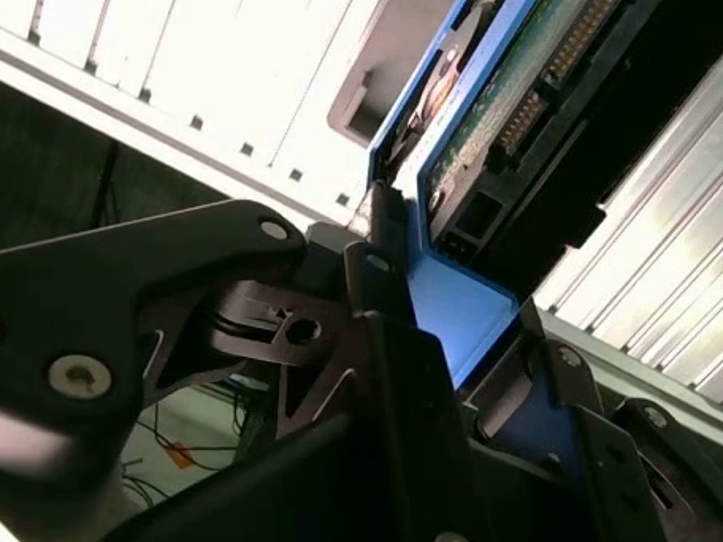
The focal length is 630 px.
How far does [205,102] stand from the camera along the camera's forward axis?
1.513ft

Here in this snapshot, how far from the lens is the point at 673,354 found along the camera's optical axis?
1.750 ft

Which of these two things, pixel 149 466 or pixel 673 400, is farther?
pixel 149 466

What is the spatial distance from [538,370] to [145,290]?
0.076 metres

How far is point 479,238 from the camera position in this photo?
130mm

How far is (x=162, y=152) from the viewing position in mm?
478

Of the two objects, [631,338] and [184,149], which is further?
[631,338]

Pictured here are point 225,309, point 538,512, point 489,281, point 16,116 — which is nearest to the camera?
point 538,512

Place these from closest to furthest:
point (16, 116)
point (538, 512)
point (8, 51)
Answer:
1. point (538, 512)
2. point (8, 51)
3. point (16, 116)

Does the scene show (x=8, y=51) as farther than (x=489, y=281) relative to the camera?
Yes

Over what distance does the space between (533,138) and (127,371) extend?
0.084 m

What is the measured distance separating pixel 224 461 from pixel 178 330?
61.45 inches

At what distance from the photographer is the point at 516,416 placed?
4.80 inches

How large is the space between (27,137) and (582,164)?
1462 millimetres

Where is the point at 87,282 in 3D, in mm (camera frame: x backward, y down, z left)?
(-83, 2, 35)

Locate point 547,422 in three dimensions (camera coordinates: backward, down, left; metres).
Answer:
(-0.109, 0.027, -0.033)

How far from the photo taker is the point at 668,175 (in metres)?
0.459

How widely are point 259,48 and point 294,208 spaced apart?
0.119 metres

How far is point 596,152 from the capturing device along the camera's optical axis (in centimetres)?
11.7

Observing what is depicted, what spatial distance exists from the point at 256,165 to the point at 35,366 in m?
0.424

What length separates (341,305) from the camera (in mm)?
109

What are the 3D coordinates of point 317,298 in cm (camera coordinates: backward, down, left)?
(-11.0, 0.5, 0.7)

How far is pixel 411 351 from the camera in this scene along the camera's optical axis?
91 mm
